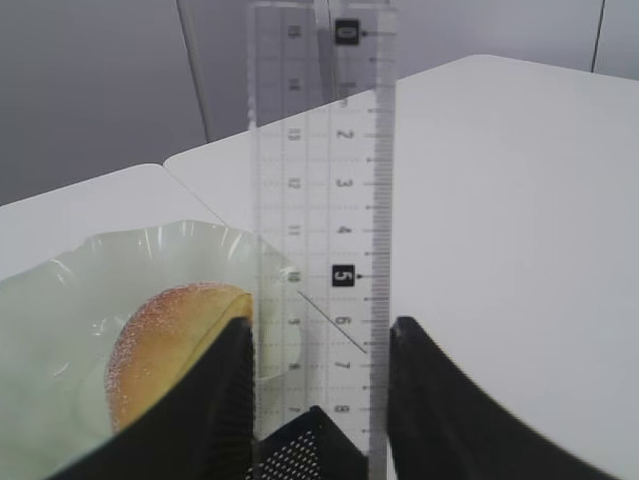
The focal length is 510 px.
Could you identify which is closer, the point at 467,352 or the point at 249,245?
the point at 467,352

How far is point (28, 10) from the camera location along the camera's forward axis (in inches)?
33.83

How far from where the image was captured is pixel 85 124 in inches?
38.81

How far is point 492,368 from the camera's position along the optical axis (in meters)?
0.326

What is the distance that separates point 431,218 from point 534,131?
0.782 ft

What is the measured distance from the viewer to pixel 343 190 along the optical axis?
11.0cm

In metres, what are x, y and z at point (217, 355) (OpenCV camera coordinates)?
(-0.019, 0.022, 0.098)

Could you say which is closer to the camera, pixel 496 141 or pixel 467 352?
pixel 467 352

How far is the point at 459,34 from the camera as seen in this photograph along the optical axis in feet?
3.191

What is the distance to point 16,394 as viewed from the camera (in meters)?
0.328

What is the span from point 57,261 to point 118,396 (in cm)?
15.3

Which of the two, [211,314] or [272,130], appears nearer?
[272,130]

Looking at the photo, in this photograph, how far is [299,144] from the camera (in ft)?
0.361

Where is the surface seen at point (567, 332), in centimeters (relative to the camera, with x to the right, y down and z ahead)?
(16.5, 6.1, 34.6)

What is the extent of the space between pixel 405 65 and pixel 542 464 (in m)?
1.132

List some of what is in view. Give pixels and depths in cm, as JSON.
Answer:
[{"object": "pen holder", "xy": [306, 455], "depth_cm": 18.3}, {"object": "ruler", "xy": [322, 202], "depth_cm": 11.1}]

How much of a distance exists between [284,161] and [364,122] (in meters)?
0.019

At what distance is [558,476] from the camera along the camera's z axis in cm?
6.3
